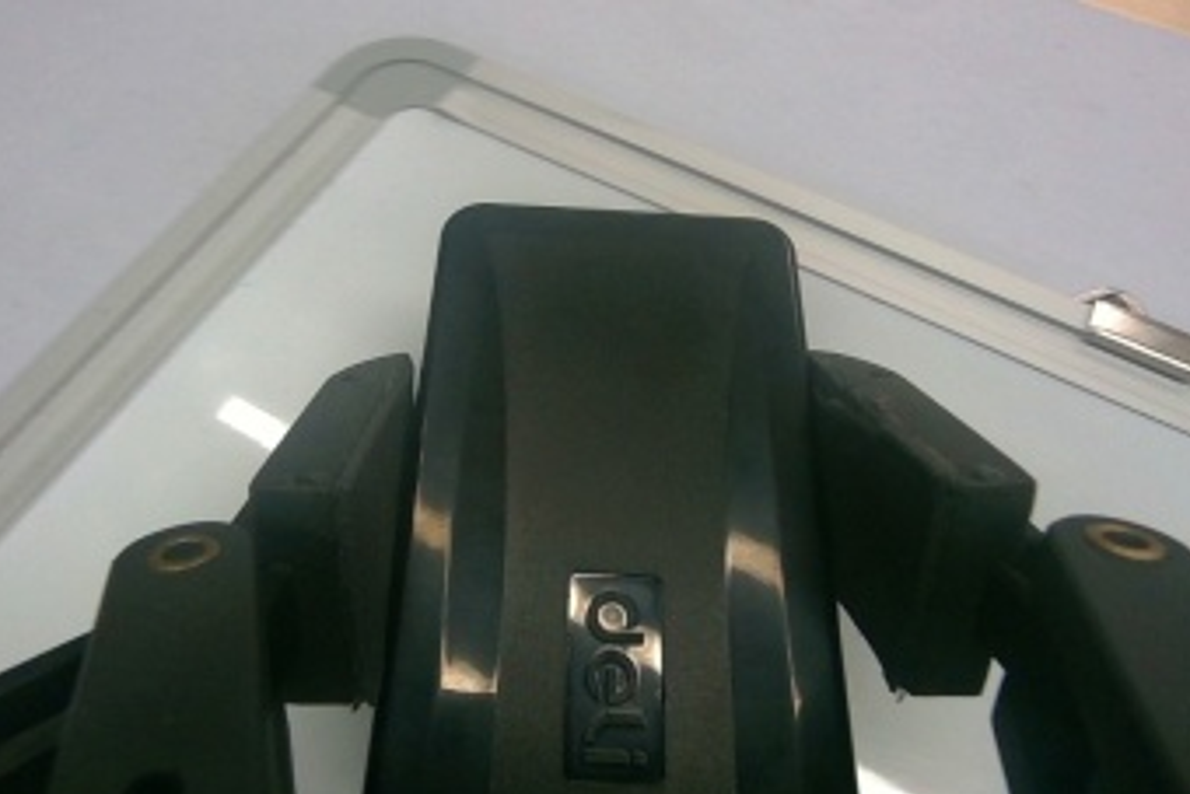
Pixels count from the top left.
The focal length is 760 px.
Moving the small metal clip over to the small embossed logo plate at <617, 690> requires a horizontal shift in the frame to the left.
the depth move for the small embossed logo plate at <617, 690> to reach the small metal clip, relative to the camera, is farther
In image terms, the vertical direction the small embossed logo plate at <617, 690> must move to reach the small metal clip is up.
